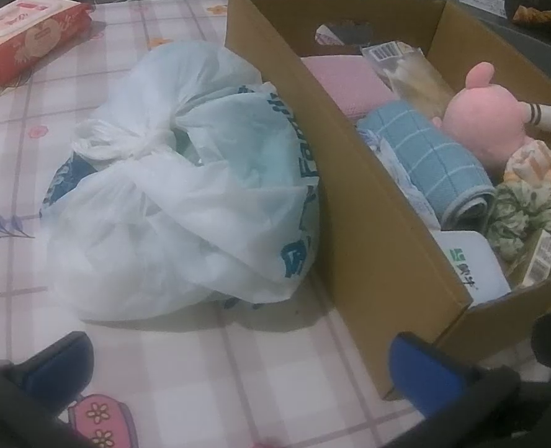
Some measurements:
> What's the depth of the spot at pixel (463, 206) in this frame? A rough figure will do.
14 in.
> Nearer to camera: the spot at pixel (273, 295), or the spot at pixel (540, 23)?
Closer: the spot at pixel (273, 295)
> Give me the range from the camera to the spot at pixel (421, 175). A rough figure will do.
Roughly 15 in.
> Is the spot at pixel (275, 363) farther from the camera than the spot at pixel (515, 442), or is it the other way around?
I'd go with the spot at pixel (275, 363).
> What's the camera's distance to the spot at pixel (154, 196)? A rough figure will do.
Depth: 10 in.
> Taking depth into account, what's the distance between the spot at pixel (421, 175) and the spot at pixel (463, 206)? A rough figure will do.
Roughly 2 in.
